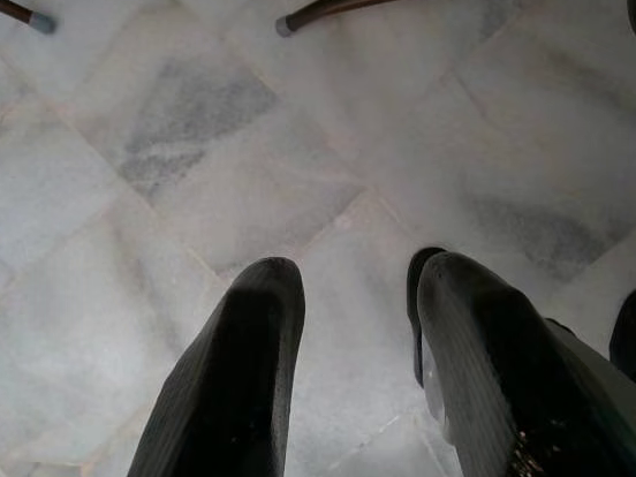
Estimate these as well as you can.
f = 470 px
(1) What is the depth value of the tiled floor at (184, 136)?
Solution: 691 millimeters.
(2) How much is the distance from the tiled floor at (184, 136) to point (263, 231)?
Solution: approx 182 millimeters
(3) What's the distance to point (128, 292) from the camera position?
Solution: It's 700 millimeters away.
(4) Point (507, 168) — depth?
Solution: Point (507, 168) sits about 630 millimeters away.
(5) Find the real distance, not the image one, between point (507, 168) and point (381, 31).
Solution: About 258 millimeters, straight-line.
